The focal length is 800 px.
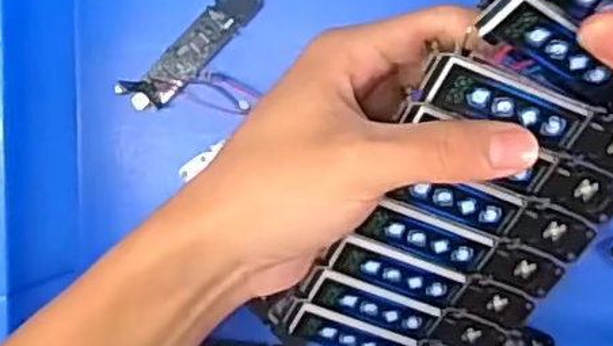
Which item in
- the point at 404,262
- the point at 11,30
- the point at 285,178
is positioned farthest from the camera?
the point at 11,30

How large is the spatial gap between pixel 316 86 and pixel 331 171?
3.5cm

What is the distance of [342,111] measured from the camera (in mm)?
269

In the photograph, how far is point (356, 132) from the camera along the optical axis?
10.24 inches

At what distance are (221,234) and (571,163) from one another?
0.400 feet

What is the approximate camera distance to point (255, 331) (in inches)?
15.68

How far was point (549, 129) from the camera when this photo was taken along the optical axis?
26.2 cm

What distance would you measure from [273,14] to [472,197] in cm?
16.5

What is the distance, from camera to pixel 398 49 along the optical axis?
0.281 meters

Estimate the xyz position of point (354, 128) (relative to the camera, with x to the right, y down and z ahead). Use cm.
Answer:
(1.6, -1.5, 26.1)

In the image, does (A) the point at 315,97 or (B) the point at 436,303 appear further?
(B) the point at 436,303

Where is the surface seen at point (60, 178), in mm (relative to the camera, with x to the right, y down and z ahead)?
(-122, 3, 400)

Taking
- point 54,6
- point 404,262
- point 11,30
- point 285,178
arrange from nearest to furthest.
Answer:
point 285,178 < point 404,262 < point 11,30 < point 54,6

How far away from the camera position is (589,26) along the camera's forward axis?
0.790 ft

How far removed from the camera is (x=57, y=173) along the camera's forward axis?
39.8 centimetres

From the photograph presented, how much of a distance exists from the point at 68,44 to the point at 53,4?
0.074 ft

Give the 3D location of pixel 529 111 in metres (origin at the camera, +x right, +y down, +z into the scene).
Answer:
(0.072, -0.020, 0.259)

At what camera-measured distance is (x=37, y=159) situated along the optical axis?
1.228ft

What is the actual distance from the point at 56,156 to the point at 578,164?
0.248m

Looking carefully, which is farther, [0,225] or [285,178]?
[0,225]

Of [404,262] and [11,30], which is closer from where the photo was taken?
[404,262]

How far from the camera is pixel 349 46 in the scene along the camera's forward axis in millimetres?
279

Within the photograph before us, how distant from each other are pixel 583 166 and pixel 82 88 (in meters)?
0.255
